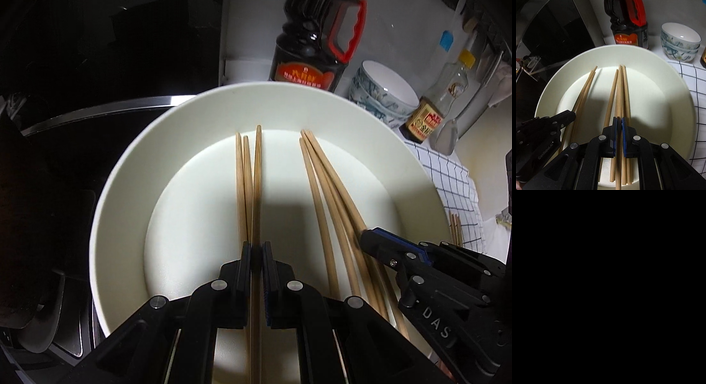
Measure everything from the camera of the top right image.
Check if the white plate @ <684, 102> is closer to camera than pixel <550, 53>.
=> yep
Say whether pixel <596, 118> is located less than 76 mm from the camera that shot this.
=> nope
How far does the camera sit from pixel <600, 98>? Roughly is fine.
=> 182 mm
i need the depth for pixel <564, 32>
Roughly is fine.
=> 224 mm
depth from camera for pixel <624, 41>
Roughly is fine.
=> 194 mm
